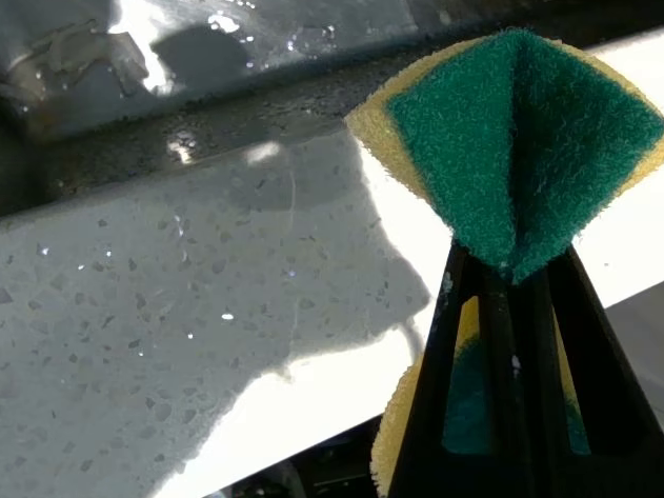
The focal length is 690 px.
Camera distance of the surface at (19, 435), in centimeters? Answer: 20.3
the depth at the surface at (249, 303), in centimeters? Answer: 21.5
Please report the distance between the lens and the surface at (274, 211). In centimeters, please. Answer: 21.3
